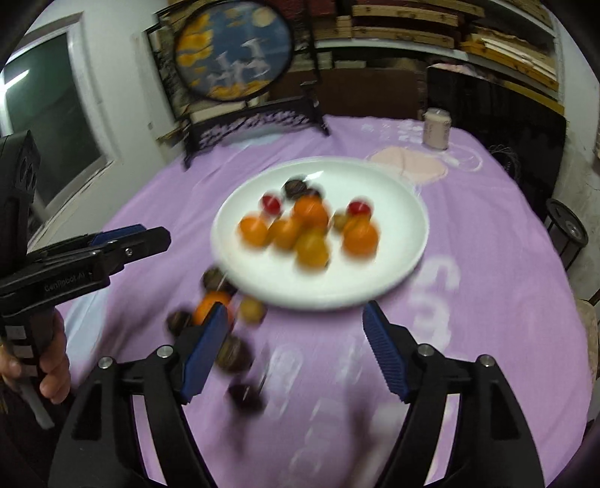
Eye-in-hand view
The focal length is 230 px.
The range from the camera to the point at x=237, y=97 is 19 inches.
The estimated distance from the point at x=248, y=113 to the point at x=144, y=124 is 42 inches.
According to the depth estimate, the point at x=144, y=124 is 42 inches from the camera.
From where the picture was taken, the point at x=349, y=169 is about 13 inches away.
